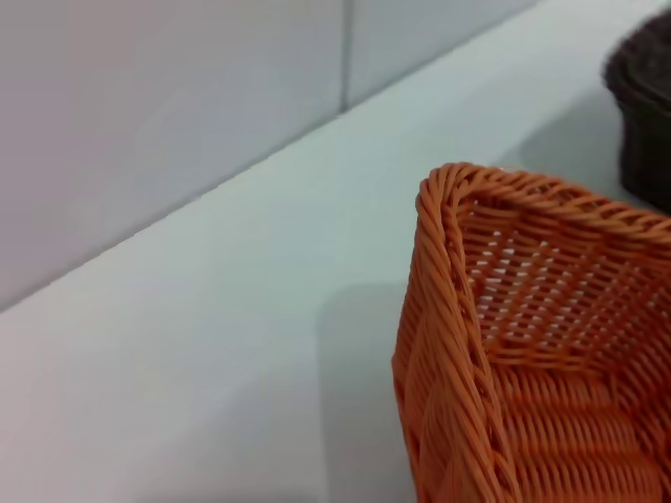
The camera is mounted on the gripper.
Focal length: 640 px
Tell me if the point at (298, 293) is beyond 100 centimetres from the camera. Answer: no
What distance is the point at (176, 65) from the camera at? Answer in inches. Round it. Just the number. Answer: 18
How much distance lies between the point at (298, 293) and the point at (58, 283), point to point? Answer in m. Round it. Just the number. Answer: 0.18
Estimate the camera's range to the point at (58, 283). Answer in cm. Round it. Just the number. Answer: 49
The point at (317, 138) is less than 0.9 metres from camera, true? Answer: yes
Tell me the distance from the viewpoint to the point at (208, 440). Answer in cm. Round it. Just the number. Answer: 41
